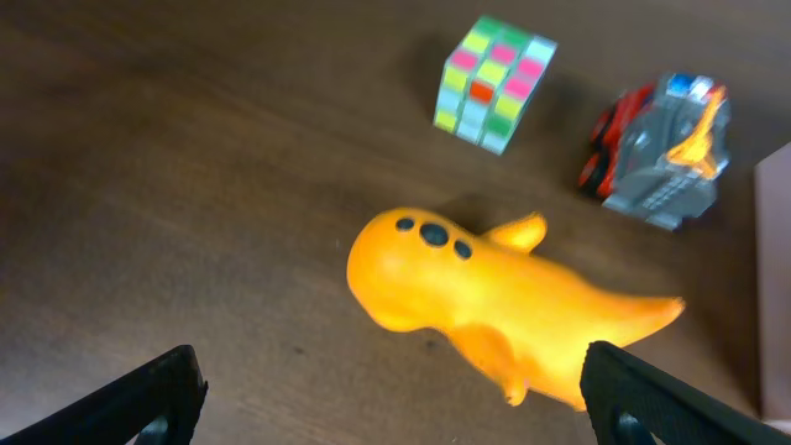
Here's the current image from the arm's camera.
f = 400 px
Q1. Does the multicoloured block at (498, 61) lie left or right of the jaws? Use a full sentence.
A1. To line up with the multicoloured block at (498, 61), the gripper must shift right.

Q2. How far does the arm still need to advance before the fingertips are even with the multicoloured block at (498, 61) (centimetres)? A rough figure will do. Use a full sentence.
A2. The gripper's remaining advance to be level with the multicoloured block at (498, 61) is 20 cm.

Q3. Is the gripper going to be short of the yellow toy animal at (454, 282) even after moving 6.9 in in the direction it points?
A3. No.

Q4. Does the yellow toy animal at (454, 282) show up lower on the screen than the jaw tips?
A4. No.

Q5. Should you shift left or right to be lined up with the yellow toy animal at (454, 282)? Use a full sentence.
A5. To bring the tool in line with the yellow toy animal at (454, 282), nudge it right.

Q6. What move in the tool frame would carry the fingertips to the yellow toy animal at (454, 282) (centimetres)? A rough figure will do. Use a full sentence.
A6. In the end effector's frame, the offset from the fingertips to the yellow toy animal at (454, 282) is 3 cm right, 3 cm down and 8 cm forward.

